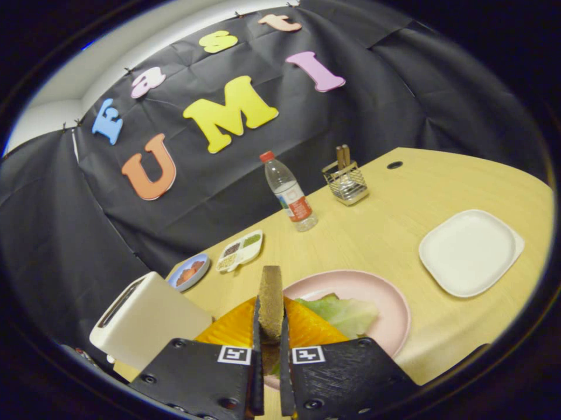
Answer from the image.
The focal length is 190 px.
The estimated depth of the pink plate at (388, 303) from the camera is 16 centimetres.
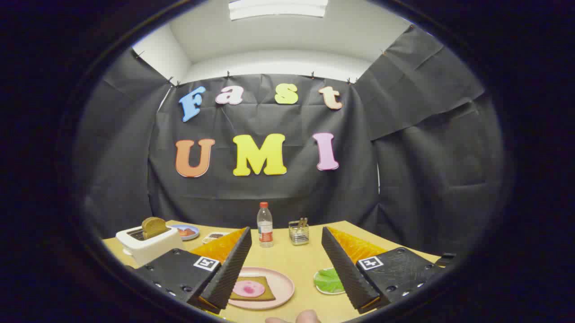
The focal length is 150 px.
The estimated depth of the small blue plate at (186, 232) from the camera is 50 centimetres.
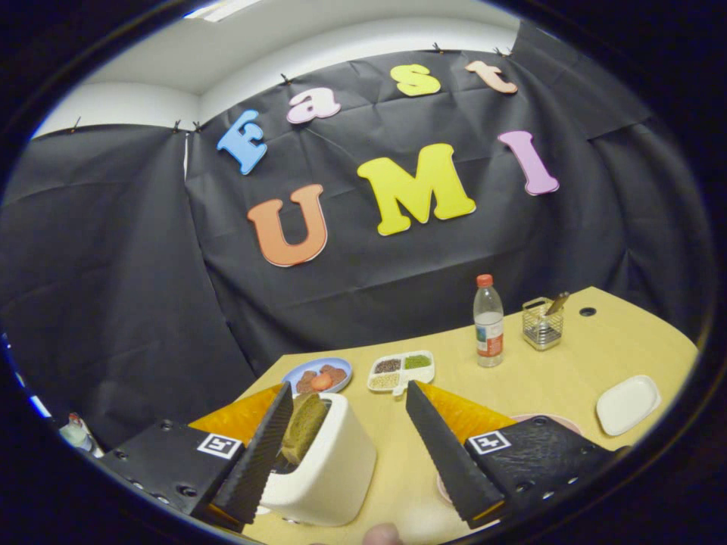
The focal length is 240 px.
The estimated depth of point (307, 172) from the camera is 85 centimetres.
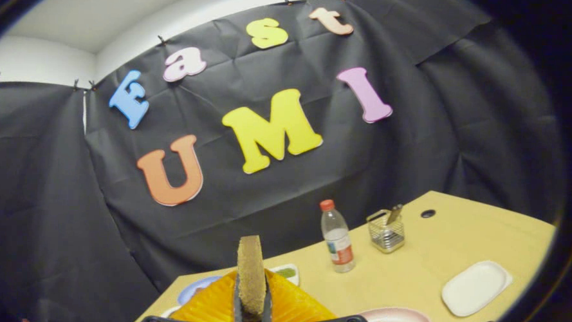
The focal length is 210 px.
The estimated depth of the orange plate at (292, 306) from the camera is 8 centimetres.
